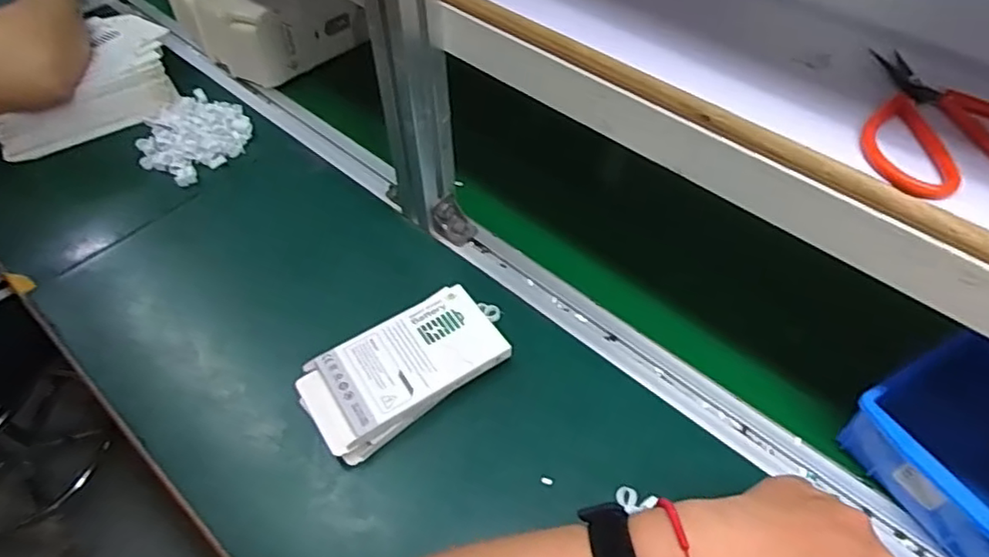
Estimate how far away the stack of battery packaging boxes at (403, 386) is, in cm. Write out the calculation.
Edges: (316, 427), (482, 310)
Physical span ~ 16.2 cm
Apparent span = sqrt((482 - 316)**2 + (427 - 310)**2) = 203 px
Focal length ~ 610 px
Depth = focal length * physical span / apparent span = 610 * 16.2 / 203 = 48.7 cm
